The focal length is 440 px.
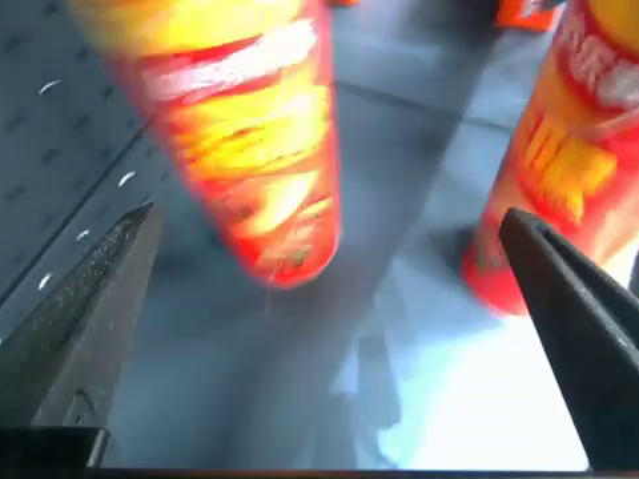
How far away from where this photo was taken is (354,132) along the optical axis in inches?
13.00

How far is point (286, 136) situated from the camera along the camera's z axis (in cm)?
17.3

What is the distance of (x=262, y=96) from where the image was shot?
153mm

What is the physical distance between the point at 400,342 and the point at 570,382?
147mm

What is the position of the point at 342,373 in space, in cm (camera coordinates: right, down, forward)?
(1.2, 7.1, 23.2)

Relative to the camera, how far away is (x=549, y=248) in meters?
0.106

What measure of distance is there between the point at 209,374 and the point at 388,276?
11.7 cm

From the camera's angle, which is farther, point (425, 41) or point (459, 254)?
point (425, 41)

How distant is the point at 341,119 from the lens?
13.35 inches

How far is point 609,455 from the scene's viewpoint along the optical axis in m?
0.082

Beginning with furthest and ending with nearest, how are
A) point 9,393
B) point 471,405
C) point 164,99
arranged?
1. point 471,405
2. point 164,99
3. point 9,393

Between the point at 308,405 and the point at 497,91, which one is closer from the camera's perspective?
the point at 308,405

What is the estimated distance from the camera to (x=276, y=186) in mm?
191

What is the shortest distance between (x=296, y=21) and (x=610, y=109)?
9.6 centimetres

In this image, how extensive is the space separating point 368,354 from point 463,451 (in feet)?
0.210

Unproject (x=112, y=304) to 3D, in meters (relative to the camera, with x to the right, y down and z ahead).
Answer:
(-0.044, 0.014, 0.090)

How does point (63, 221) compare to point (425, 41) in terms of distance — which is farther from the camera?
point (425, 41)

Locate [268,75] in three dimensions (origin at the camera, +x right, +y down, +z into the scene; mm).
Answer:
(-18, -56, 148)

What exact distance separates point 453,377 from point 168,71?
194 millimetres

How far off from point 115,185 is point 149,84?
136 millimetres

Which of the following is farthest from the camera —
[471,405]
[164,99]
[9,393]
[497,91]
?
[497,91]

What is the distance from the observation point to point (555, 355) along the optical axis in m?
0.100

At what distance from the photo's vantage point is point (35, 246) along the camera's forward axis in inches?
8.82
